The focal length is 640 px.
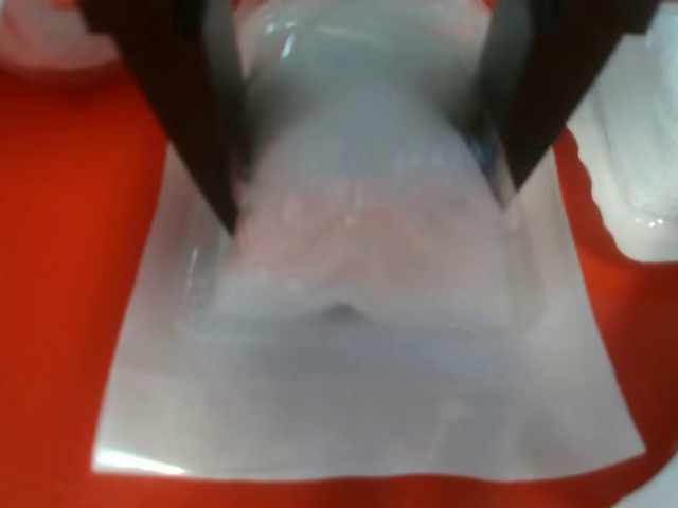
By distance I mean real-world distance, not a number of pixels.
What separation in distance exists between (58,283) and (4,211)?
1.9 centimetres

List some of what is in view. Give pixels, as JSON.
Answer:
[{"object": "puffy white packet", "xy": [361, 316]}]

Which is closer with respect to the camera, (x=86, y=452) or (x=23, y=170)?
(x=86, y=452)

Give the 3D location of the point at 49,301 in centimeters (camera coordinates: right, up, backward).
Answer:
(-4.6, -0.9, -10.3)

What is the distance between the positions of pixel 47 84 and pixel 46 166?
0.073 feet

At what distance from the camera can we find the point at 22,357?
0.097m

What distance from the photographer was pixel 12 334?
9.9cm

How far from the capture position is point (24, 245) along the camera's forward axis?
10.9 cm

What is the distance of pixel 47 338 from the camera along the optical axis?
0.099 metres

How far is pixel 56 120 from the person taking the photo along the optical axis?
125mm

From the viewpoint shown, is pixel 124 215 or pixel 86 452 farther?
pixel 124 215

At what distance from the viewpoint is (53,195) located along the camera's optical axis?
0.115 meters

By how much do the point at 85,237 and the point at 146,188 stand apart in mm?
14

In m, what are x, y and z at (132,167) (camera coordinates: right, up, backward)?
(-0.038, 0.015, -0.119)

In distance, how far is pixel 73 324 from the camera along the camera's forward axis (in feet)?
0.329

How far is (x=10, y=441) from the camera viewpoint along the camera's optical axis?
0.089 metres
